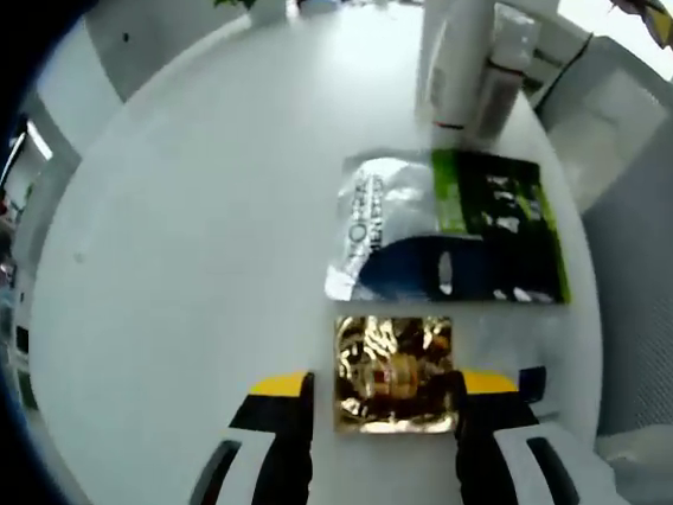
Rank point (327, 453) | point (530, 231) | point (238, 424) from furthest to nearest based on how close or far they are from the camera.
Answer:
point (530, 231)
point (327, 453)
point (238, 424)

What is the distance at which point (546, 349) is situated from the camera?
102mm

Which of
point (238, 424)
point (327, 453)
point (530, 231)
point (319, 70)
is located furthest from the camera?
point (319, 70)

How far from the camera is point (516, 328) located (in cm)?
11.3

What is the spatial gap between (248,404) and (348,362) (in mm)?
61

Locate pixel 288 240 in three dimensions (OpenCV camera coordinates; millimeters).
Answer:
(-31, -8, 161)

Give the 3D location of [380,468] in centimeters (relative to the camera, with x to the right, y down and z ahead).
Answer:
(1.9, 11.4, 9.5)

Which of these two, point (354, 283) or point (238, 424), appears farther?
point (354, 283)

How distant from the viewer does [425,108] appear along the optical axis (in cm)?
15.4

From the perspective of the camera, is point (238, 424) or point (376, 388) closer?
point (238, 424)

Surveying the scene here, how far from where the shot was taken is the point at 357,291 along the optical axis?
0.448 feet

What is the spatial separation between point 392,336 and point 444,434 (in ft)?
0.209

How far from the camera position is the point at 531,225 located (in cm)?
13.3

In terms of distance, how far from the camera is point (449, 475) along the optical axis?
0.280 ft

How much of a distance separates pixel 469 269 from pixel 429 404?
0.260 ft

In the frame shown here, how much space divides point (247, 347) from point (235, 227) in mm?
85

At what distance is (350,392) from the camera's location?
117 mm

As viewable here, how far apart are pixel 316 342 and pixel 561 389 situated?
15.5 centimetres

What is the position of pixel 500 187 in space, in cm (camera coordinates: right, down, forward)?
(11.5, -4.8, 14.8)

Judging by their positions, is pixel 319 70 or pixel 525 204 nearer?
pixel 525 204

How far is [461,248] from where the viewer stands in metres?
0.135

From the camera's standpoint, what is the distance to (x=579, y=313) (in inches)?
4.10

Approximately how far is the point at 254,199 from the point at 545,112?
32.3 centimetres
